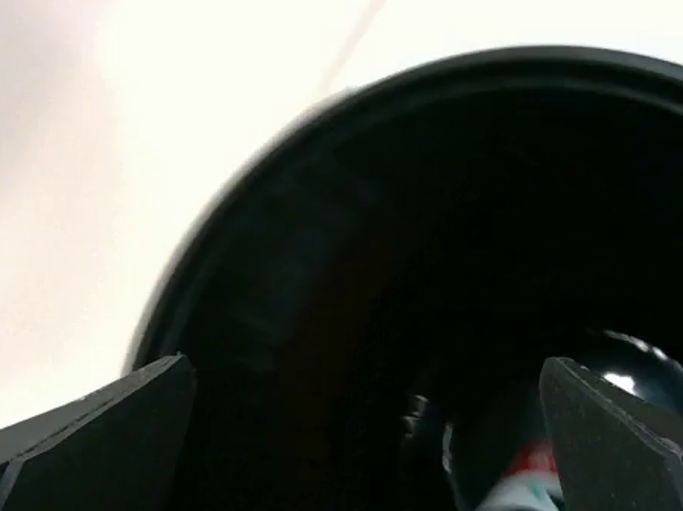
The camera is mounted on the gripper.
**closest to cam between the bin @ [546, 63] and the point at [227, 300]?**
The bin @ [546, 63]

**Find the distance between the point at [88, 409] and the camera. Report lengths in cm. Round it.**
11 centimeters

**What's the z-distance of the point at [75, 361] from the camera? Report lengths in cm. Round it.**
50 centimeters

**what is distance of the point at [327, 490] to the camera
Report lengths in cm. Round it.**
26 centimeters

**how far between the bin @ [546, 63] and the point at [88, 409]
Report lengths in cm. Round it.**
15 centimeters

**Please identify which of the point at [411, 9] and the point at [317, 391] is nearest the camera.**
The point at [317, 391]

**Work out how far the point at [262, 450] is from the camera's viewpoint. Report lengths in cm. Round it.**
24 centimeters

